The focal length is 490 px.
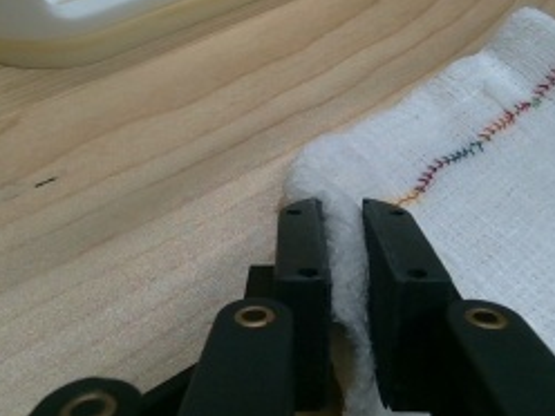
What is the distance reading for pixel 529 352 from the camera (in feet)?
0.195

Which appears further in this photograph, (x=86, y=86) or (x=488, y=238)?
(x=86, y=86)

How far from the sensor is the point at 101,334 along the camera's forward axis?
10.1 cm

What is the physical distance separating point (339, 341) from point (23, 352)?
0.062 meters

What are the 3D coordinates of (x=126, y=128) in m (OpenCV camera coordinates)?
(-0.040, -0.021, 0.130)

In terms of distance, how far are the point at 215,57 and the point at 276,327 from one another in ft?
0.344

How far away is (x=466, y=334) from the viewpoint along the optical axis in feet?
0.207

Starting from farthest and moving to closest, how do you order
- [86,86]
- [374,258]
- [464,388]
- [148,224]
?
1. [86,86]
2. [148,224]
3. [374,258]
4. [464,388]

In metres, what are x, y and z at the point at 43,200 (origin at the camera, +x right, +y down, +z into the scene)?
(-0.055, -0.002, 0.116)

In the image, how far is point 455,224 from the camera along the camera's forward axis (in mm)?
106

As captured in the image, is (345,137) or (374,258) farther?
(345,137)

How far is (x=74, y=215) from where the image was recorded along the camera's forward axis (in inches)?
4.51

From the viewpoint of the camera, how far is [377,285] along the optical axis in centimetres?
8.3

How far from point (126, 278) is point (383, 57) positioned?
107mm

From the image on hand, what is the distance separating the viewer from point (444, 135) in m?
0.127

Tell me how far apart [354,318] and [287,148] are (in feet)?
0.200

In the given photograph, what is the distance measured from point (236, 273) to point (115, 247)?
2.8 centimetres

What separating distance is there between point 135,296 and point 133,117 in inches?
2.03

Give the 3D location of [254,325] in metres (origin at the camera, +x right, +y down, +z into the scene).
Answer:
(-0.003, 0.016, 0.068)

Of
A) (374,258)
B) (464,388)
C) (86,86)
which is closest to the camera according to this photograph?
(464,388)

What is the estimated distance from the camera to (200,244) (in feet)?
0.375

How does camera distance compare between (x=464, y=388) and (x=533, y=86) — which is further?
(x=533, y=86)

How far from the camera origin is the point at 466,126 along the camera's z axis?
0.130 m
